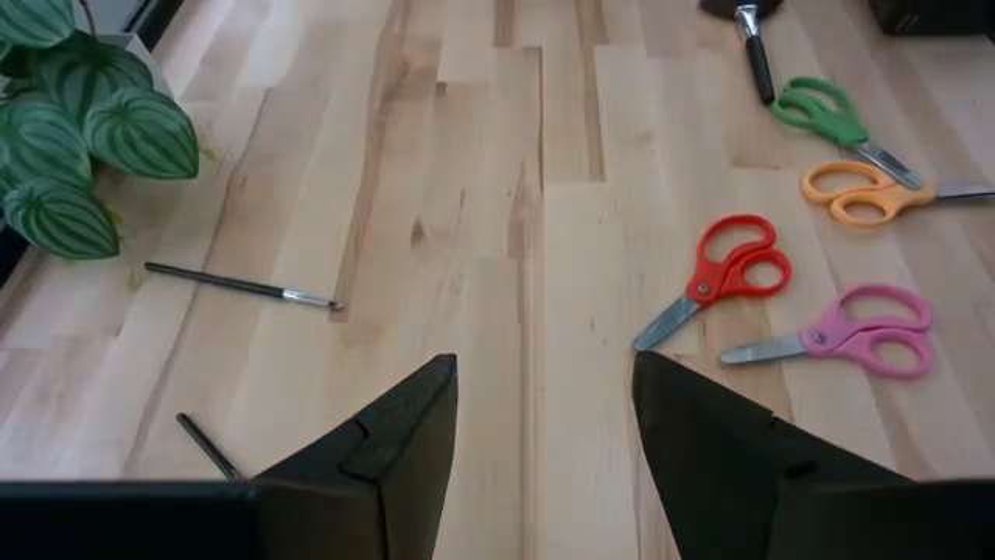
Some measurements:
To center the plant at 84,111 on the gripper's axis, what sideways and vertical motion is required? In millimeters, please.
268 millimeters left / 51 millimeters up
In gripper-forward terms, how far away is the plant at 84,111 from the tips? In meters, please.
0.228 meters
